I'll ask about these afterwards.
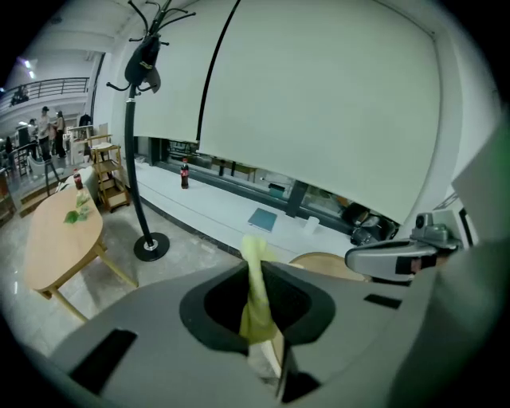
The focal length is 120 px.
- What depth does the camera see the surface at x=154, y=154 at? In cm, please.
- Approximately 117 centimeters
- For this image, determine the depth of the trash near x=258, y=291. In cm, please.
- Approximately 9 centimeters
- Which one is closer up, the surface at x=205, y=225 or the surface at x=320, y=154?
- The surface at x=320, y=154
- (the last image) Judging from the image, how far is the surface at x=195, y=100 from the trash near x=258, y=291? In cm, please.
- Approximately 116 centimeters
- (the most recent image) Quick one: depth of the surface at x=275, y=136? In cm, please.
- Approximately 66 centimeters
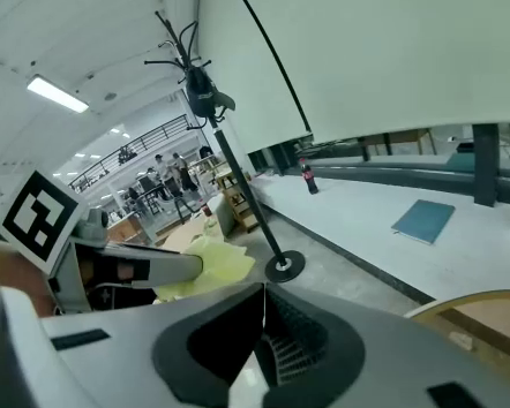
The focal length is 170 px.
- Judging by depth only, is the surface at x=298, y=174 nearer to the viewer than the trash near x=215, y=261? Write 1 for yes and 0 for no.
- 0
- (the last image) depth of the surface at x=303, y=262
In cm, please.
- Approximately 110 centimeters
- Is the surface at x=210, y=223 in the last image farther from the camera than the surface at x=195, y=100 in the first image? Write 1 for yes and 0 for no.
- 1
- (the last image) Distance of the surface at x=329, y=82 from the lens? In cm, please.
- Approximately 64 centimeters
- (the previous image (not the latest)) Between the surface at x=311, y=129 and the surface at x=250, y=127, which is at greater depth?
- The surface at x=250, y=127
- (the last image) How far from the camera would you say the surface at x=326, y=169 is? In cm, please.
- Approximately 125 centimeters
